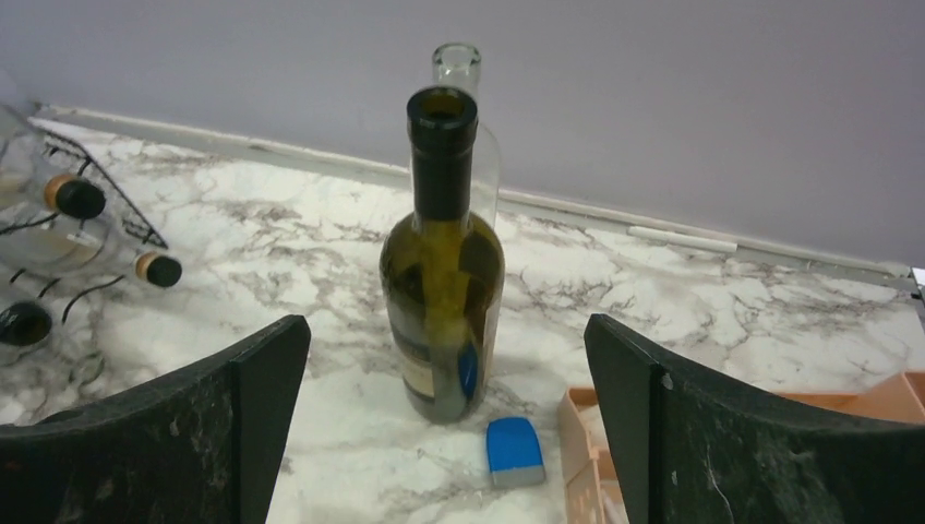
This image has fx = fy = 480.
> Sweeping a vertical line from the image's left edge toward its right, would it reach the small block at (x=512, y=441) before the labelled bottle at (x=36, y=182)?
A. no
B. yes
A
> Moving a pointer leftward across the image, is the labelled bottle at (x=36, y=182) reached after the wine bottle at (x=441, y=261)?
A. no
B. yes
B
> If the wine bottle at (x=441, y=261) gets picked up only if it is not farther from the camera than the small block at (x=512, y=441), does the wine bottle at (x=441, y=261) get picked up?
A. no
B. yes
B
